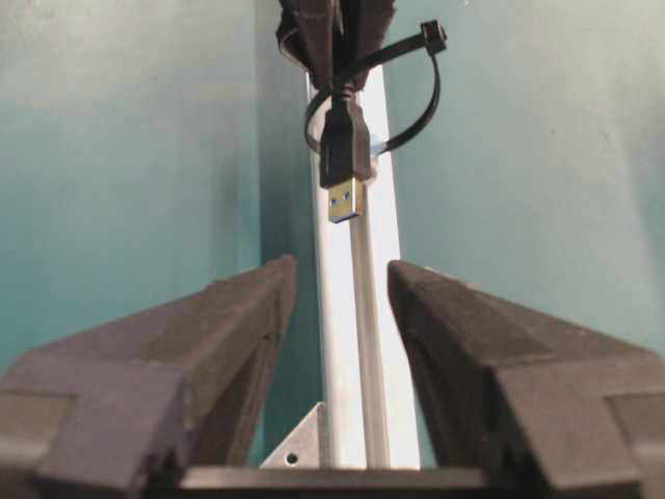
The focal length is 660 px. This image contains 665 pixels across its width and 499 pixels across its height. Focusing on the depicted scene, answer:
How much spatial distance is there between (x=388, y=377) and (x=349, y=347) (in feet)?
0.055

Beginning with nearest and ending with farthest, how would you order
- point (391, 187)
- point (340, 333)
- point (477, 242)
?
point (340, 333)
point (391, 187)
point (477, 242)

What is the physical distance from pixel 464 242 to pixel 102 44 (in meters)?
0.182

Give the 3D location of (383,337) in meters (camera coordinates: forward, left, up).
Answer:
(0.232, -0.022, -0.032)

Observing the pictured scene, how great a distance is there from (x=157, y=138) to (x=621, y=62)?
0.216m

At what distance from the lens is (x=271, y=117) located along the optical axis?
28.8 cm

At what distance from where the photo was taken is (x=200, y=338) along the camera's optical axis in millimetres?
89

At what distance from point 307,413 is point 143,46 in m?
0.176

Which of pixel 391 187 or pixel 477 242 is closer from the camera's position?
pixel 391 187

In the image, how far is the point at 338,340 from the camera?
0.231 metres

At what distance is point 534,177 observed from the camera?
0.938 feet

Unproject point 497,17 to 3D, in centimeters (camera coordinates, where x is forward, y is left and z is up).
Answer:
(31.4, -8.4, 10.9)

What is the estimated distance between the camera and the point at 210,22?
30.2 cm

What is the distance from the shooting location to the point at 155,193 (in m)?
0.272

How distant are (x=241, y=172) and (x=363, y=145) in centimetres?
8.0

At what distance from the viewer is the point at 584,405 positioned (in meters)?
0.071

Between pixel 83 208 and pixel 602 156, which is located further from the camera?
pixel 602 156

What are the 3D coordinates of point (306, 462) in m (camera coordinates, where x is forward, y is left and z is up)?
(0.217, 0.005, -0.071)

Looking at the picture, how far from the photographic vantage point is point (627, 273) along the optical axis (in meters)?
0.273

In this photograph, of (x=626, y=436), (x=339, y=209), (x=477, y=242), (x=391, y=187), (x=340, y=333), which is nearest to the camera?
(x=626, y=436)

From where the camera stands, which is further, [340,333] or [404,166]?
[404,166]

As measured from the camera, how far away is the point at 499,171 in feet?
0.938

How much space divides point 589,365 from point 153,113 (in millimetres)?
243
